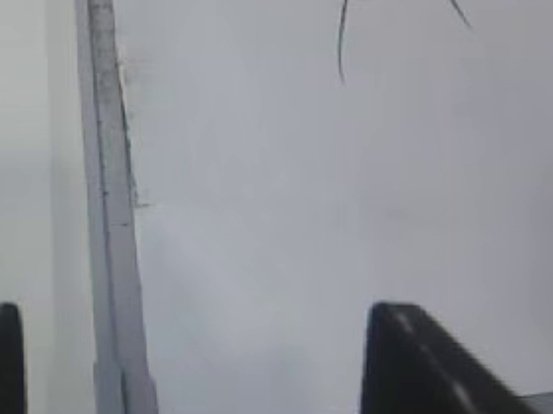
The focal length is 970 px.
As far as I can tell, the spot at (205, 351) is 34.7 centimeters from the camera.
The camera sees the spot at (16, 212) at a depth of 38.4 centimeters.
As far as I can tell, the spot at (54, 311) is 35.9 centimeters from the camera.
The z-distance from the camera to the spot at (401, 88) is 41.9 centimeters.
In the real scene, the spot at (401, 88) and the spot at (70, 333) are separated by 17.3 centimeters, point to point.
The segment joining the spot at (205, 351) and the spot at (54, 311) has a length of 5.9 centimeters.
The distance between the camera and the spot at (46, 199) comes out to 38.8 centimeters.
